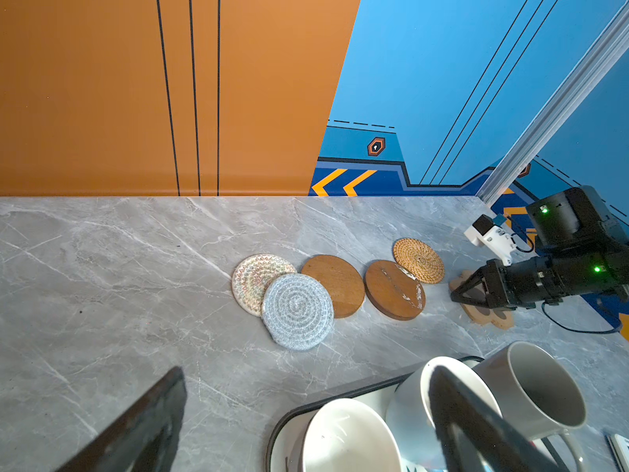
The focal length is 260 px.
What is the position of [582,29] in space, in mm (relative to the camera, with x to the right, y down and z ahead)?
(554, -400, 553)

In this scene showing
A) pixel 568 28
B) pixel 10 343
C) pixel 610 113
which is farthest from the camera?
pixel 610 113

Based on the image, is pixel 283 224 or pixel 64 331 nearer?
pixel 64 331

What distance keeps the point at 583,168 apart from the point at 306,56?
701 mm

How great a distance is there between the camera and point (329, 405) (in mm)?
244

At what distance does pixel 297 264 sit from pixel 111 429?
0.389 meters

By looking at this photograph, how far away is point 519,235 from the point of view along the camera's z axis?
77.6 cm

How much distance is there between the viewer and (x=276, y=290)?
0.393 meters

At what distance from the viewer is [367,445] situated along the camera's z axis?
26.0cm

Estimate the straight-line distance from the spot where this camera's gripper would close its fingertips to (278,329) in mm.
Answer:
275

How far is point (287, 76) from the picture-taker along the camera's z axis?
43.3 centimetres

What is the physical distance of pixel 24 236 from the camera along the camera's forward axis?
0.360 metres

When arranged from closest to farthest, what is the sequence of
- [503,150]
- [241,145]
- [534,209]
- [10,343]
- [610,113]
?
[10,343]
[534,209]
[241,145]
[610,113]
[503,150]

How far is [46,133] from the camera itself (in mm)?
379

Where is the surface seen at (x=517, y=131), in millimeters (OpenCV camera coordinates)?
(542, -262, 712)

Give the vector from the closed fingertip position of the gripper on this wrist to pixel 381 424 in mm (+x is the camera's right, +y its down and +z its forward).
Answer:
(64, 112, 152)

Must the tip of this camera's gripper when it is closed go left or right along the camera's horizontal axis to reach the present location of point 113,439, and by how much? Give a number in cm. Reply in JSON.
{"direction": "left", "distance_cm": 4.6}

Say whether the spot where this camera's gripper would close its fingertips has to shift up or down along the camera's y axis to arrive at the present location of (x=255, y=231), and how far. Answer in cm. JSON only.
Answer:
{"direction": "up", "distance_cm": 5.7}

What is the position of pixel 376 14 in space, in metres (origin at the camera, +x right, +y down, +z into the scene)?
(0.097, -0.328, 0.414)

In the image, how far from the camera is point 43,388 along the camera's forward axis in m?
0.264

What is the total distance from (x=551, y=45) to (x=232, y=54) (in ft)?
2.141

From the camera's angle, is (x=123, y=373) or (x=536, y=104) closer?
(x=123, y=373)

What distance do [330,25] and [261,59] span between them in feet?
0.386

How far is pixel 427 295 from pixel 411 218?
0.209 m

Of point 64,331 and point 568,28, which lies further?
point 568,28

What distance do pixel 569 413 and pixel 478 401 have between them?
1.067 feet

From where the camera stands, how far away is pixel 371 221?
1.933 feet
